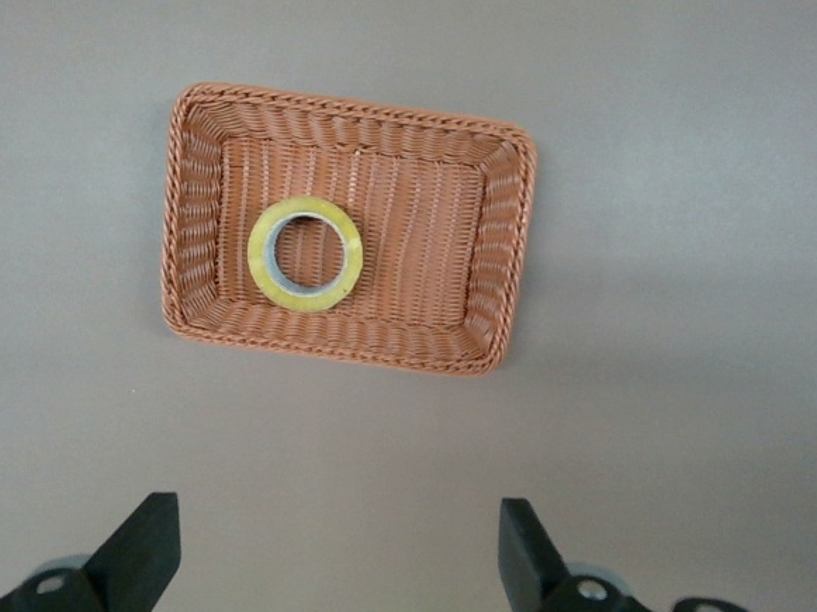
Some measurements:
Operator: In the wrist camera image, what side-to-side and up-down translation aligns the tool tip with the tape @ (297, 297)? No need to be exact. Write numbers in words.
Robot: left: seven centimetres / up: five centimetres
Operator: distance from camera to the tape? No need to be exact. Write numbers in words.
Robot: fifty-five centimetres
